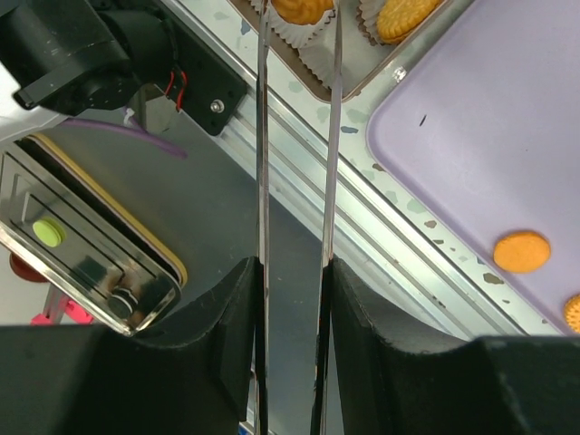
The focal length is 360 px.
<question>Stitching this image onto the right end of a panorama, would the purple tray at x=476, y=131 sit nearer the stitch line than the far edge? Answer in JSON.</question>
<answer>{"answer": "no"}</answer>
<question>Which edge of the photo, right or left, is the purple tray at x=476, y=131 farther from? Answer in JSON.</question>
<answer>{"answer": "left"}</answer>
